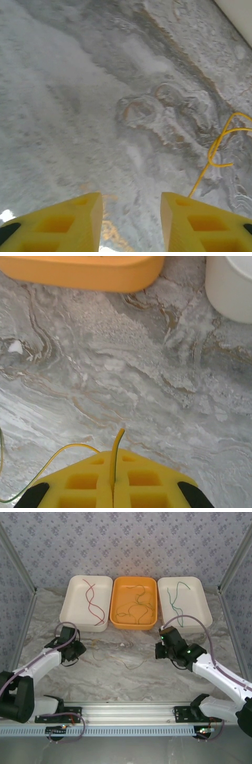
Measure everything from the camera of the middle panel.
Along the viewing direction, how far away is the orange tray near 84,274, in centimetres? Depth: 20.9 centimetres.
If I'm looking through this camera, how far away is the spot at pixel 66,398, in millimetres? 236 millimetres or so.
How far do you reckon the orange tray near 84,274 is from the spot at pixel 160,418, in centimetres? My estimate is 17.1 centimetres.
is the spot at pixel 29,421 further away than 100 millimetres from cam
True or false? true
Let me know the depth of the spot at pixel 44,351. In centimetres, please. 25.1 centimetres or so.
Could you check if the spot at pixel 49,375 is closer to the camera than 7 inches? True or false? false
